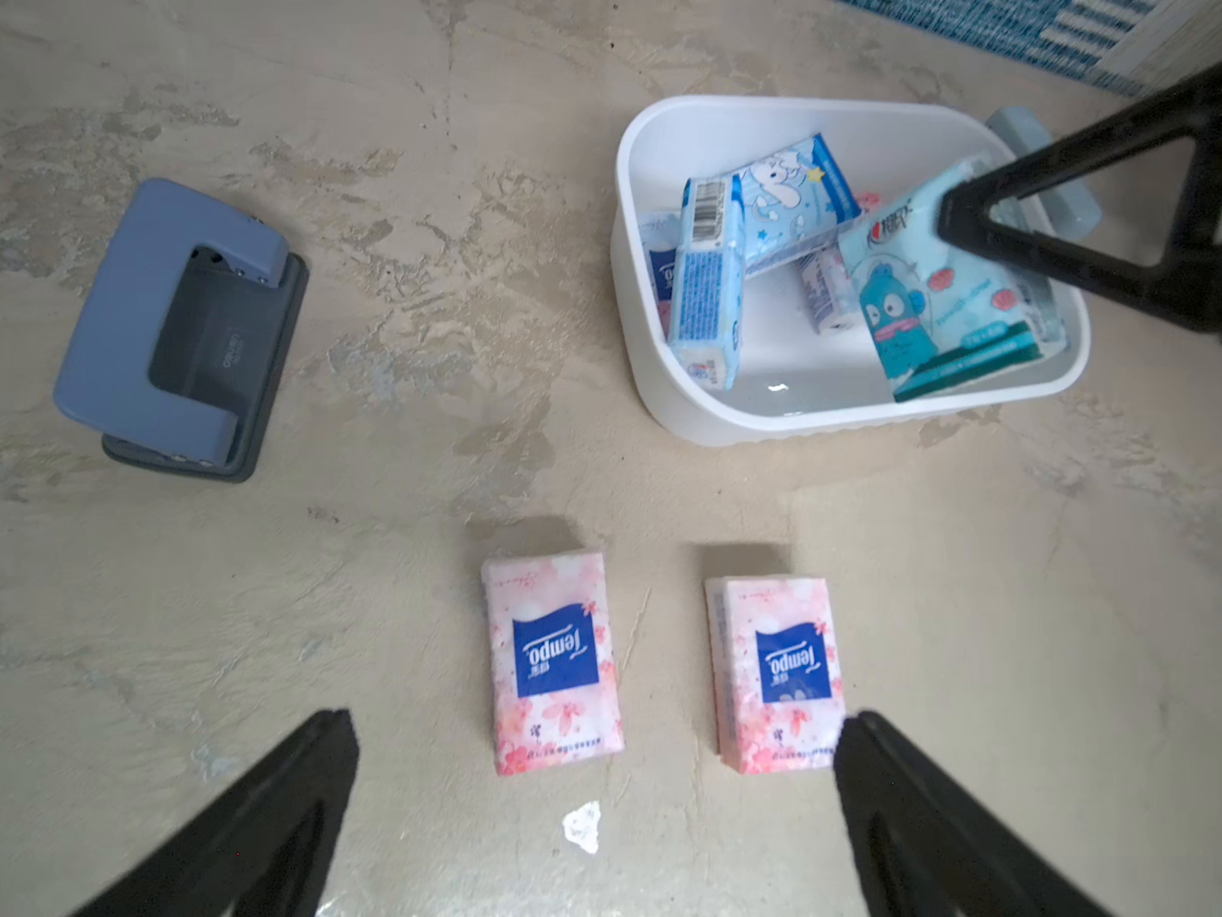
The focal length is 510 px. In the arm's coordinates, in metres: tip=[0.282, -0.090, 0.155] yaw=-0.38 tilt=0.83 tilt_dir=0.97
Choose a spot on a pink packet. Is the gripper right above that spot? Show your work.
Pink packet: pixel (556, 695)
Going straight down, the gripper lands at: (536, 685)
Offset right in the picture ≈ 0.007 m
Offset up in the picture ≈ -0.004 m
Picture right, in the arm's axes = (cos(yaw), sin(yaw)) = (cos(-0.38), sin(-0.38)) = (0.929, -0.371)
Picture up, in the arm's axes = (-sin(yaw), cos(yaw)) = (0.371, 0.929)
Move = offset right · picture right + offset up · picture up = 0.007 · (0.929, -0.371) + (-0.004) · (0.371, 0.929) = (0.005, -0.006) m
New position = tip + move = (0.282, -0.090) + (0.005, -0.006) = (0.287, -0.096) m
Length of the move = √(0.005² + (-0.006)²) = 0.008 m
Lined up (within 0.02 m)? 0.008 < 0.02, so yes
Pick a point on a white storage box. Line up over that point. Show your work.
White storage box: pixel (810, 383)
Going straight down, the gripper lands at: (536, 685)
Offset right in the picture ≈ 0.151 m
Offset up in the picture ≈ 0.141 m
Picture right, in the arm's axes = (cos(yaw), sin(yaw)) = (cos(-0.38), sin(-0.38)) = (0.929, -0.371)
Picture up, in the arm's axes = (-sin(yaw), cos(yaw)) = (0.371, 0.929)
Move = offset right · picture right + offset up · picture up = 0.151 · (0.929, -0.371) + 0.141 · (0.371, 0.929) = (0.193, 0.075) m
New position = tip + move = (0.282, -0.090) + (0.193, 0.075) = (0.475, -0.015) m
Length of the move = √(0.193² + 0.075²) = 0.207 m
Lined up already (within 0.02 m)? 0.207 ≥ 0.02, so no
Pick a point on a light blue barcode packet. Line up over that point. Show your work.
Light blue barcode packet: pixel (703, 338)
Going straight down, the gripper lands at: (536, 685)
Offset right in the picture ≈ 0.056 m
Offset up in the picture ≈ 0.119 m
Picture right, in the arm's axes = (cos(yaw), sin(yaw)) = (cos(-0.38), sin(-0.38)) = (0.929, -0.371)
Picture up, in the arm's axes = (-sin(yaw), cos(yaw)) = (0.371, 0.929)
Move = offset right · picture right + offset up · picture up = 0.056 · (0.929, -0.371) + 0.119 · (0.371, 0.929) = (0.096, 0.090) m
New position = tip + move = (0.282, -0.090) + (0.096, 0.090) = (0.378, 0.000) m
Length of the move = √(0.096² + 0.090²) = 0.132 m
Lined up already (within 0.02 m)? 0.132 ≥ 0.02, so no
